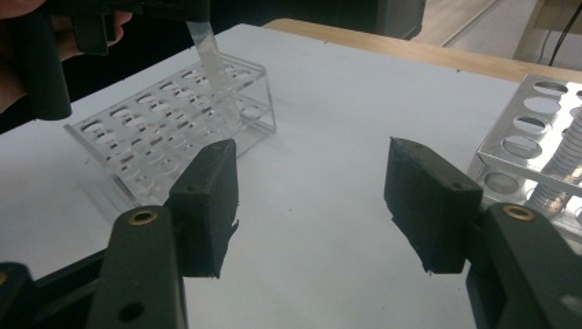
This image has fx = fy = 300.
Judging by eye, the spot at pixel x=551, y=177 is 0.147 m from the camera.
The distance from the camera to the spot at pixel x=430, y=43 is 1.903 m.
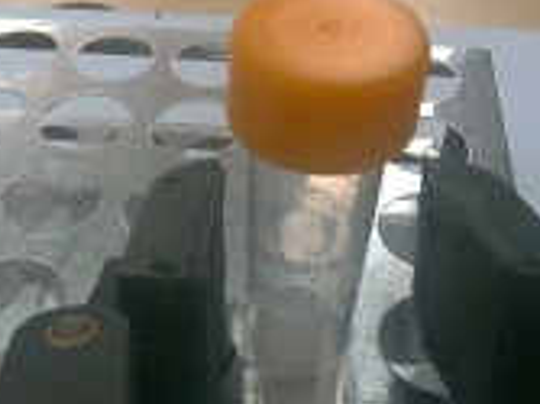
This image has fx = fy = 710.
Judging by eye, the spot at pixel x=156, y=231 is 0.083 m from the camera.
The distance from the camera to the orange-capped tube at x=318, y=179 is 0.074 m.
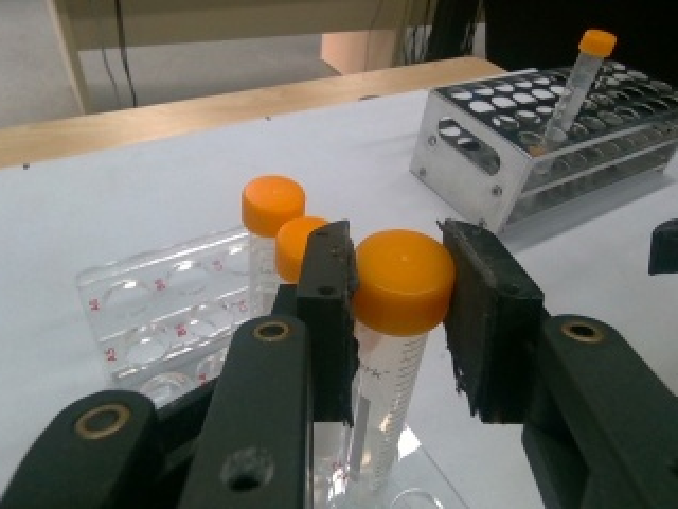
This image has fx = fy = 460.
Judging by eye, the spot at pixel x=60, y=274 is 0.272 m from the camera.
The distance from the camera to the spot at pixel x=501, y=350 is 0.078 m.
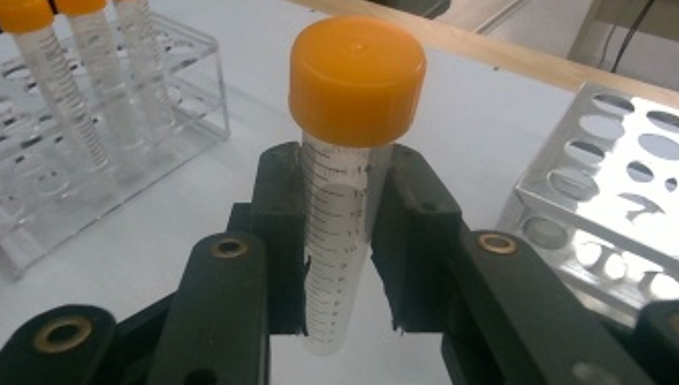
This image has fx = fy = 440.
Judging by eye, the spot at pixel x=163, y=215 is 0.249 m from the camera.
The distance from the camera to the spot at pixel x=467, y=132 is 0.323 m.
